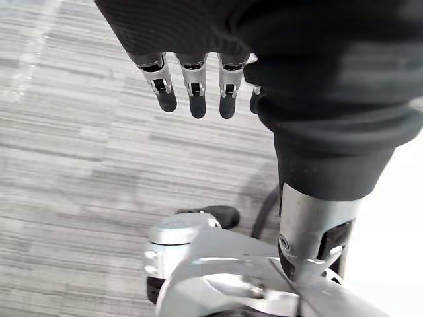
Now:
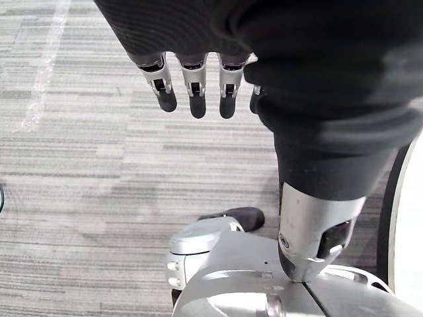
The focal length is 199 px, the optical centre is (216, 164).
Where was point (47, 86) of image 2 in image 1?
[36, 58]
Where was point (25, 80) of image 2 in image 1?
[14, 49]
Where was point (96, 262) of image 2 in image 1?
[67, 243]
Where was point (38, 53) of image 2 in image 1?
[30, 23]
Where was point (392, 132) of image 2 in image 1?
on the gripper
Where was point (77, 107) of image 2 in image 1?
[66, 84]
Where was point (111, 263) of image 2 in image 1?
[82, 245]
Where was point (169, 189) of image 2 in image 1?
[150, 179]
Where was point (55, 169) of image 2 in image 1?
[35, 144]
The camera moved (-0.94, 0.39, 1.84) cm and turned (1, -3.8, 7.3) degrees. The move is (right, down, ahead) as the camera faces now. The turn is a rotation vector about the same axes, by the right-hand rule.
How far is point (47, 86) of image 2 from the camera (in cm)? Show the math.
In image 1: (36, 58)
Lens distortion: small
Without the rotation = (36, 58) rotated by (-1, 3.8, -7.3) degrees = (49, 90)
Shift in y = 90 − 86 = 4 px, too small to triangulate
Depth ≈ 66.8 cm
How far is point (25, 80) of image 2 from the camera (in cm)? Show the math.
In image 1: (14, 49)
Lens distortion: small
Without the rotation = (14, 49) rotated by (-1, 3.8, -7.3) degrees = (29, 84)
Shift in x = 29 − 25 = 4 px, too small to triangulate
Depth ≈ 67.5 cm
